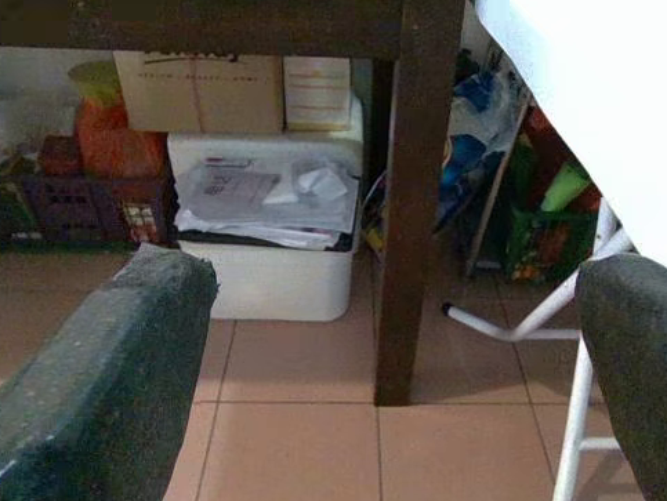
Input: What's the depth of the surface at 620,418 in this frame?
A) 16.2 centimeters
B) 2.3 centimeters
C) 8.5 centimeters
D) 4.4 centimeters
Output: C) 8.5 centimeters
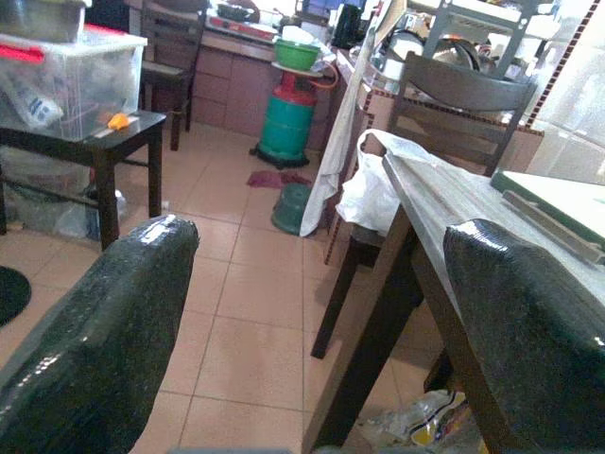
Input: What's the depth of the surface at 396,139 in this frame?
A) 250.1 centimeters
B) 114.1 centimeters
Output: B) 114.1 centimeters
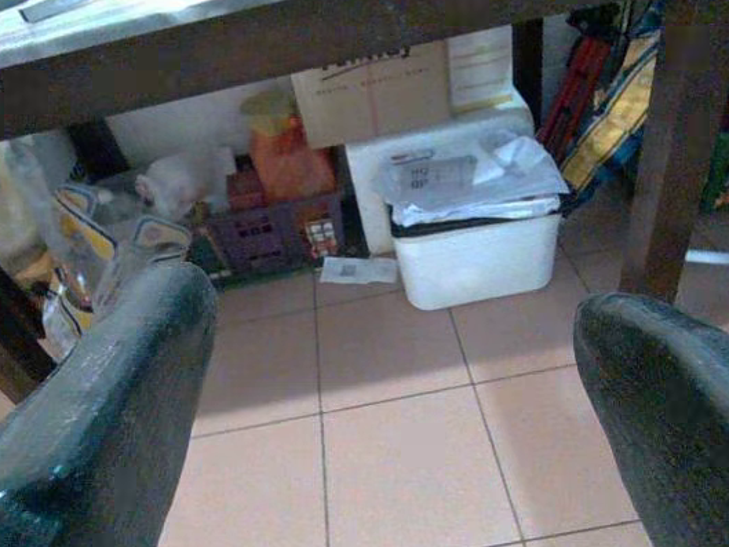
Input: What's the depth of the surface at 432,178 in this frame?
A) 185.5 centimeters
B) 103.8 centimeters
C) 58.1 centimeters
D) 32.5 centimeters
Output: B) 103.8 centimeters
